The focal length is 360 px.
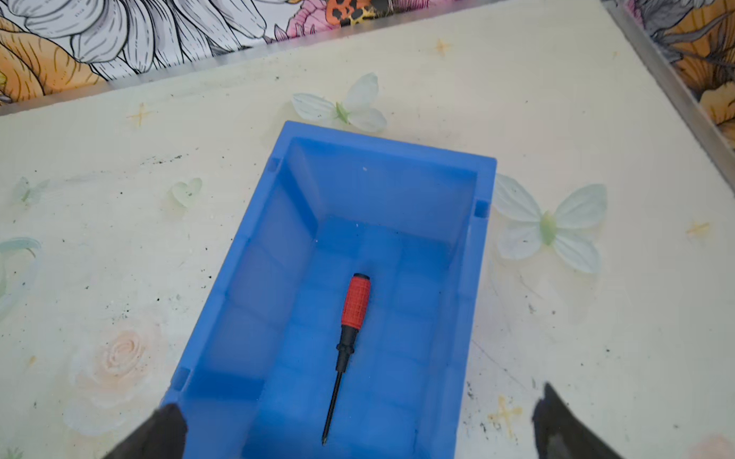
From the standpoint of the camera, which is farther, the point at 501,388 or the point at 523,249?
the point at 523,249

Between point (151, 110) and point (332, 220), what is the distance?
10.49 inches

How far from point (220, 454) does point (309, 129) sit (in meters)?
0.214

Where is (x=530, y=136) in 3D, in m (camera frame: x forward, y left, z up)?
(0.368, -0.167, 0.090)

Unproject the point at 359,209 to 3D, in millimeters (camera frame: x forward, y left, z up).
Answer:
(319, 8, 17)

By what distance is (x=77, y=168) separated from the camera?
1.291 ft

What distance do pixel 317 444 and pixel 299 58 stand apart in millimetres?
383

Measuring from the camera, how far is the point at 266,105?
0.405 meters

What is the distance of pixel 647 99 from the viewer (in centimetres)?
37.1

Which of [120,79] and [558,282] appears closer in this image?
[558,282]

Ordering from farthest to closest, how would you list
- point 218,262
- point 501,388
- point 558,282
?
1. point 218,262
2. point 558,282
3. point 501,388

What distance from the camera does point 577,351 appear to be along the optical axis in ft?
0.946

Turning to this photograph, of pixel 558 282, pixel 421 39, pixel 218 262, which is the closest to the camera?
pixel 558 282

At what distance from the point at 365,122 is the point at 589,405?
1.007 ft

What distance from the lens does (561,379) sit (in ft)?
0.924

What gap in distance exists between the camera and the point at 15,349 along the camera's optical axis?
32.7 centimetres

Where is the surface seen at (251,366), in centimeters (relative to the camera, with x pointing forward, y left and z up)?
(26.1, 8.4, -9.2)

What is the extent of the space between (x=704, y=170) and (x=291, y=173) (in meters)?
0.378

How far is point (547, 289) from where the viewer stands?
1.009 feet

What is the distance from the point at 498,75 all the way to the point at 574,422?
1.276 ft

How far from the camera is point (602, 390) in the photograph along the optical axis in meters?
0.277

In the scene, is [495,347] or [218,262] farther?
[218,262]

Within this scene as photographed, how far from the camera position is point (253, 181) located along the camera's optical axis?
0.367 m
